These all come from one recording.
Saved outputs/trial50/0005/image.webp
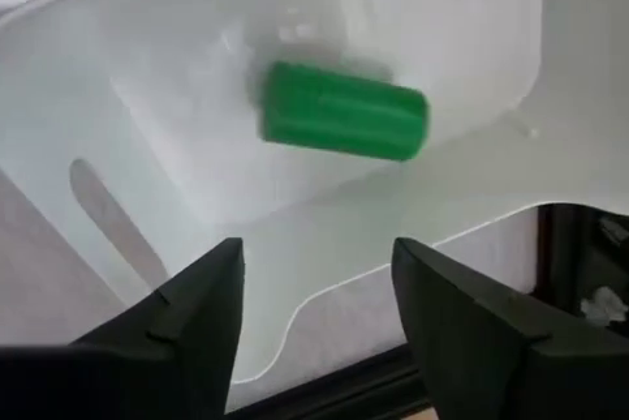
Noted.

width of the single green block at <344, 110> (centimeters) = 3
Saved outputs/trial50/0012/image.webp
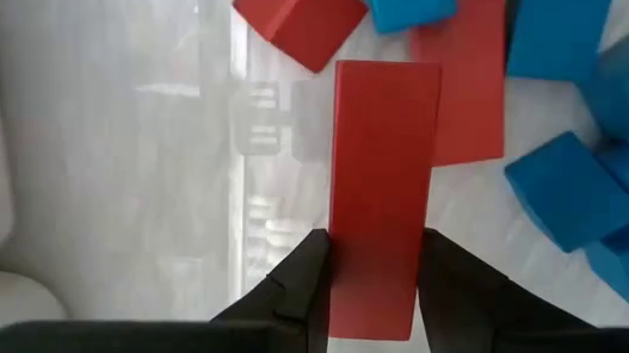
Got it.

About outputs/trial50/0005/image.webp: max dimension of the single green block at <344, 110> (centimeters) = 7
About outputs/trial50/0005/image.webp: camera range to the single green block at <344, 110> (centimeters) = 16
